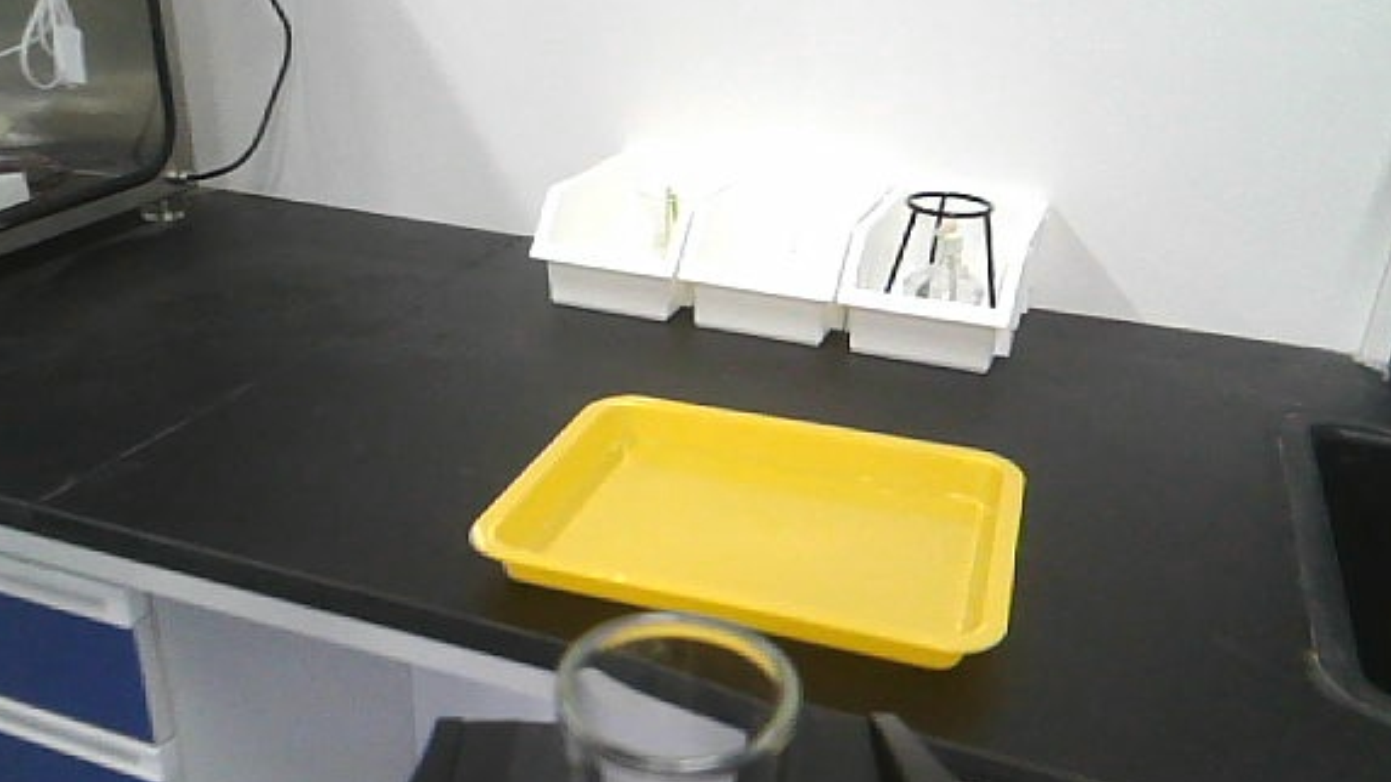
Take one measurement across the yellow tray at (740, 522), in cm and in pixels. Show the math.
Actual size ~ 33.3 cm
Endpoints: (513, 485), (1014, 568)
Size in pixels = sqrt((1014 - 513)**2 + (568 - 485)**2) = 508 px
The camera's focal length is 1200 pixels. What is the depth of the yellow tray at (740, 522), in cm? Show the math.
Distance from the camera = focal length * actual size / size in pixels = 1200 * 33.3 / 508 = 78.7 cm
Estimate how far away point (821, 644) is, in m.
0.716
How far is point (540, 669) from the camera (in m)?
0.736
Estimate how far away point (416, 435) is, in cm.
96.4
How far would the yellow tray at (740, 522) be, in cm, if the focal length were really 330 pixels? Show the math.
Distance from the camera = focal length * actual size / size in pixels = 330 * 33.3 / 508 = 21.6 cm
